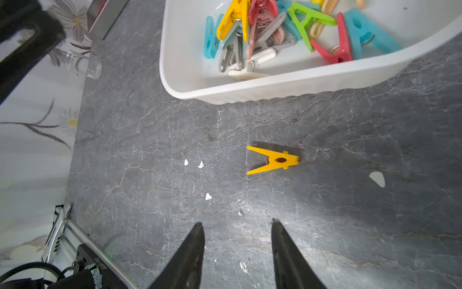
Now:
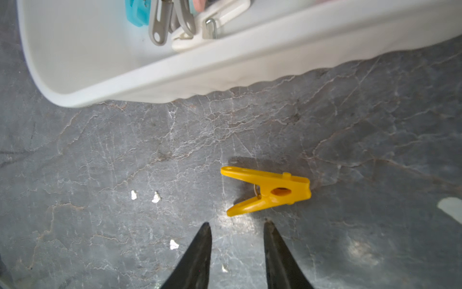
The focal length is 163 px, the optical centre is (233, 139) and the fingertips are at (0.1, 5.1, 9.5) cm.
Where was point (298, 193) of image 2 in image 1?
[290, 161]
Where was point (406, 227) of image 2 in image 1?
[351, 188]
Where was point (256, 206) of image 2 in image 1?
[265, 168]
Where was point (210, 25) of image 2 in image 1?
[251, 64]
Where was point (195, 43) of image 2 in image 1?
[242, 73]
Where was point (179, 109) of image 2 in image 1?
[225, 109]
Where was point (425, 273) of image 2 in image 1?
[360, 216]
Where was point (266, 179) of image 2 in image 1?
[273, 152]
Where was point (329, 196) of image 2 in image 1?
[310, 167]
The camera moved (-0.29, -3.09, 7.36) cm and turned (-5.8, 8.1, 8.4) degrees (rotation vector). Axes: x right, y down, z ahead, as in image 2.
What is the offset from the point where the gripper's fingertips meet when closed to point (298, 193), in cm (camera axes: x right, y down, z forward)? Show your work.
Match in image 1: (290, 161)
Lens distortion: small
With the camera's turn undone = (290, 161) rotated by (5.8, -8.1, -8.4) degrees = (266, 137)
Disparity in y = 137 − 193 = -56 px
Pixels from centre = 137 − 139 = -2 px
Depth = (focal length × move down − pixels from centre × move ahead) / disparity = (163 × (-3.09) − (-2) × 7.36) / (-56) = (-503.67 − (-14.72)) / (-56) = -488.95 / (-56) = 8.7 cm
Right of the camera ≈ 3.5 cm
Down from the camera ≈ 2.7 cm
From the fingertips = (right, down, depth) − fingertips = (3.5, 2.7, 8.7) − (0.1, 5.1, 9.5) = (3.4, -2.4, -0.8) cm
Between the fingers? no
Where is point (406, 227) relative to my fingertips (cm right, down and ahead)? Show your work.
Match in image 1: (351, 188)
Lens distortion: small
With the camera's turn undone = (351, 188) rotated by (5.8, -8.1, -8.4) degrees = (321, 153)
Disparity in x = 321 − 406 = -85 px
Pixels from centre = 321 − 233 = 88 px
Depth = (focal length × move right − pixels from centre × move ahead) / disparity = (163 × (-0.29) − 88 × 7.36) / (-85) = (-47.27 − 647.68) / (-85) = -694.95 / (-85) = 8.2 cm
Right of the camera ≈ 8.6 cm
Down from the camera ≈ 4.1 cm
From the fingertips = (right, down, depth) − fingertips = (8.6, 4.1, 8.2) − (0.1, 5.1, 9.5) = (8.5, -1.0, -1.3) cm
Between the fingers? no
